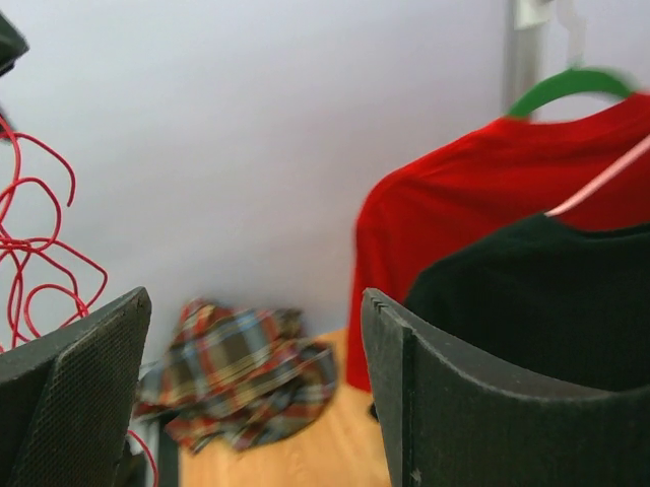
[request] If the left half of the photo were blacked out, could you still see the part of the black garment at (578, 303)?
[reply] Yes
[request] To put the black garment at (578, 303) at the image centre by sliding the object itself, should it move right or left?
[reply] Left
